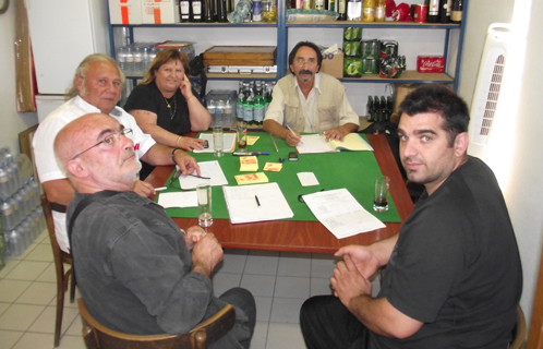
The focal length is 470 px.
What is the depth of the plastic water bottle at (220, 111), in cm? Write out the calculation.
Edges: (220, 99), (219, 126)
True size ~ 24.9 cm
Size in pixels = sqrt((220 - 219)**2 + (126 - 99)**2) = 27 px
Distance from the camera = focal length * true size / size in pixels = 470 * 24.9 / 27 = 433.4 cm
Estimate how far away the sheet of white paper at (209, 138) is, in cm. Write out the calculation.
Edges: (193, 150), (234, 150)
True size ~ 25.8 cm
Size in pixels = 234 - 193 = 41 px
Distance from the camera = focal length * true size / size in pixels = 470 * 25.8 / 41 = 295.8 cm
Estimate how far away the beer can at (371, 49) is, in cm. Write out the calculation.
Edges: (370, 39), (370, 57)
True size ~ 16.9 cm
Size in pixels = 57 - 39 = 18 px
Distance from the camera = focal length * true size / size in pixels = 470 * 16.9 / 18 = 441.3 cm
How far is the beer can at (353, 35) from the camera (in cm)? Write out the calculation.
Edges: (343, 34), (362, 34)
True size ~ 16.5 cm
Size in pixels = 362 - 343 = 19 px
Distance from the camera = focal length * true size / size in pixels = 470 * 16.5 / 19 = 408.2 cm
